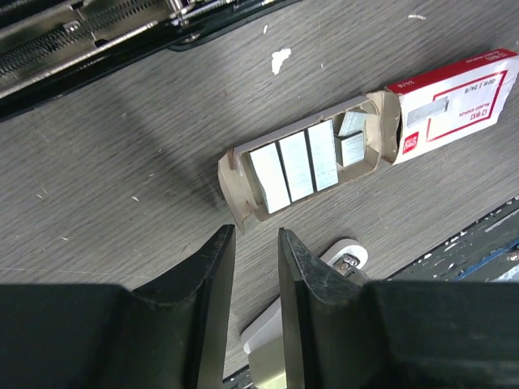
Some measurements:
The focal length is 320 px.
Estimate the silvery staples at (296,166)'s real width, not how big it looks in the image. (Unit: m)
roughly 0.012 m

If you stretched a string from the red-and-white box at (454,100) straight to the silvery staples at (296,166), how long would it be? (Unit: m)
roughly 0.084 m

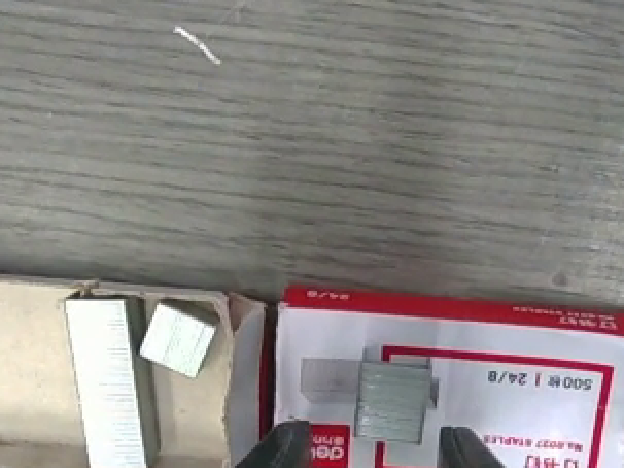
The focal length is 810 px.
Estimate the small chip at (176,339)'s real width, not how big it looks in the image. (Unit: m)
roughly 0.013 m

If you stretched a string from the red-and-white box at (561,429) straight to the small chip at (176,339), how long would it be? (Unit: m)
roughly 0.076 m

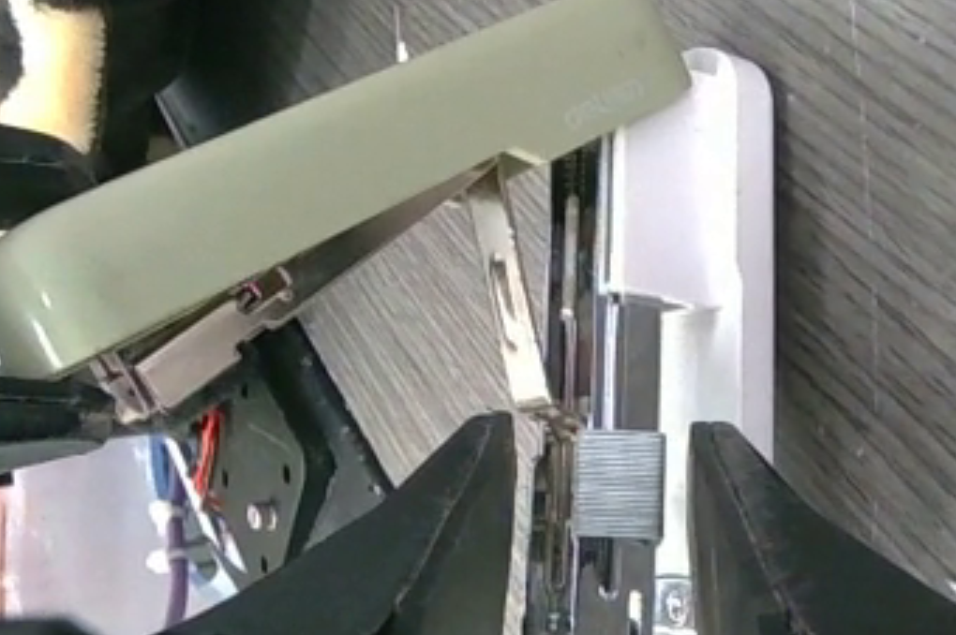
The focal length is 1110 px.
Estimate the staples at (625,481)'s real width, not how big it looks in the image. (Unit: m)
roughly 0.012 m

